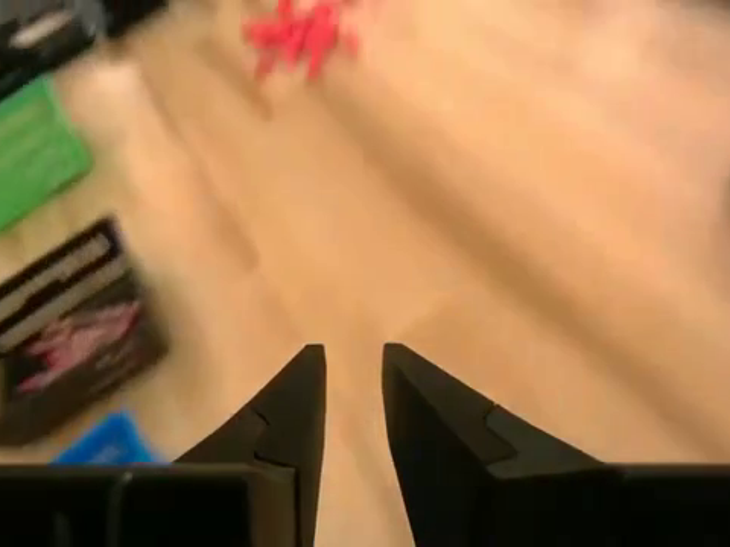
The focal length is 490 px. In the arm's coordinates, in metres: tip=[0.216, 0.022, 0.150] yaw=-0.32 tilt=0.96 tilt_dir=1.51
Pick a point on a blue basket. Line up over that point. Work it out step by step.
Blue basket: pixel (110, 445)
Going straight down, the gripper lands at: (451, 482)
Error right in the picture ≈ -0.166 m
Error up in the picture ≈ 0.019 m
Picture right, in the arm's axes = (cos(yaw), sin(yaw)) = (cos(-0.32), sin(-0.32)) = (0.949, -0.315)
Picture up, in the arm's axes = (-sin(yaw), cos(yaw)) = (0.315, 0.949)
Move = error right × picture right + error up × picture up = -0.166 × (0.949, -0.315) + 0.019 × (0.315, 0.949) = (-0.152, 0.070) m
Goal = tip + move = (0.216, 0.022) + (-0.152, 0.070) = (0.064, 0.092) m
Length of the move = √((-0.152)² + 0.070²) = 0.167 m
Lined up before moving (within 0.02 m)? 0.167 ≥ 0.02, so no
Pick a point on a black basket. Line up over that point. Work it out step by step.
Black basket: pixel (57, 336)
Going straight down, the gripper lands at: (451, 482)
Error right in the picture ≈ -0.278 m
Error up in the picture ≈ 0.118 m
Picture right, in the arm's axes = (cos(yaw), sin(yaw)) = (cos(-0.32), sin(-0.32)) = (0.949, -0.315)
Picture up, in the arm's axes = (-sin(yaw), cos(yaw)) = (0.315, 0.949)
Move = error right × picture right + error up × picture up = -0.278 × (0.949, -0.315) + 0.118 × (0.315, 0.949) = (-0.227, 0.200) m
Goal = tip + move = (0.216, 0.022) + (-0.227, 0.200) = (-0.011, 0.222) m
Length of the move = √((-0.227)² + 0.200²) = 0.303 m
Lined up before moving (within 0.02 m)? 0.303 ≥ 0.02, so no
